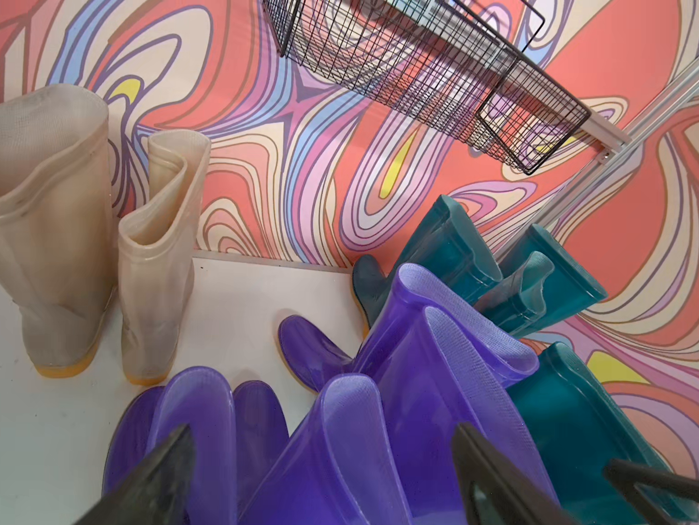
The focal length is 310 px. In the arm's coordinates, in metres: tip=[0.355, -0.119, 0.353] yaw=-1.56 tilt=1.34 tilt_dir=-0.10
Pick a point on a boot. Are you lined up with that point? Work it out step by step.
Boot: at (158, 230)
Spot straight below the gripper: below the image
Gap right in the image ≈ -0.098 m
Gap up in the image ≈ 0.150 m
Image right, in the arm's axes = (cos(yaw), sin(yaw)) = (cos(-1.56), sin(-1.56)) = (0.011, -1.000)
Image up, in the arm's axes = (-sin(yaw), cos(yaw)) = (1.000, 0.011)
Move = gap right · image right + gap up · image up = -0.098 · (0.011, -1.000) + 0.150 · (1.000, 0.011) = (0.149, 0.100) m
Goal = tip + move = (0.355, -0.119) + (0.149, 0.100) = (0.504, -0.019) m
Distance to move = √(0.149² + 0.100²) = 0.179 m
Lined up (within 0.02 m)? 0.179 ≥ 0.02, so no
